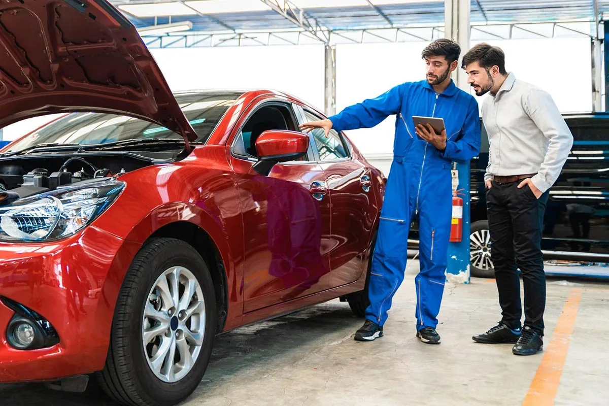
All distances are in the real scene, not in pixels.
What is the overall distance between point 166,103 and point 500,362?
2.22 meters

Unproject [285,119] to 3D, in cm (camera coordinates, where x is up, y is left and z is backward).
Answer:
(48, 11, -387)

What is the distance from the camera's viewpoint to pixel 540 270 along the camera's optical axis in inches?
152

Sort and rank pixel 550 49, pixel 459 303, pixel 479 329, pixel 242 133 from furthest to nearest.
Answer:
pixel 550 49, pixel 459 303, pixel 479 329, pixel 242 133

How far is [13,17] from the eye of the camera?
2.60 m

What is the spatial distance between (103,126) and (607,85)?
45.7 ft

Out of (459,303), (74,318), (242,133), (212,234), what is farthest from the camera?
(459,303)

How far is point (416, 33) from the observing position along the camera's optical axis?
17.3 metres

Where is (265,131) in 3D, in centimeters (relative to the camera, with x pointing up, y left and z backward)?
(34, 19, -321)

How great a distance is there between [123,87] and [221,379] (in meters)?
1.42

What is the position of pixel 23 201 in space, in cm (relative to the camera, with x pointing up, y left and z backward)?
(1, 99, -235)

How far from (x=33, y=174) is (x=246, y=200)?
913mm

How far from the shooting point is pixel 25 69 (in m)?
2.95

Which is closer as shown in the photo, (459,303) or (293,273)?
(293,273)

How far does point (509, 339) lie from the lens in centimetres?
407

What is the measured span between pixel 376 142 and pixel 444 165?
1312 centimetres

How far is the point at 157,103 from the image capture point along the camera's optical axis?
2.88m

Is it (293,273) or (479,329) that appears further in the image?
(479,329)

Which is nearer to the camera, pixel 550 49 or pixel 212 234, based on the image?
pixel 212 234

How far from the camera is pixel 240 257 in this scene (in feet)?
9.79

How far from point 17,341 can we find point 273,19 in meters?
15.8

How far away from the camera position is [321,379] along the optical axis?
125 inches

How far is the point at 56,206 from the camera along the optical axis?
2.29m
